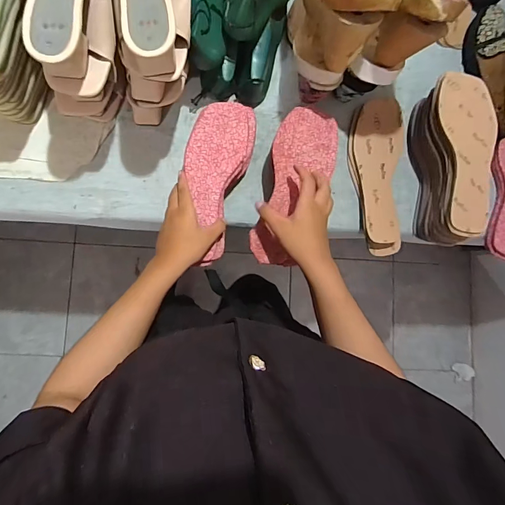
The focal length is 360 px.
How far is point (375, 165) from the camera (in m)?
0.605
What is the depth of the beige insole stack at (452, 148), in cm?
59.2
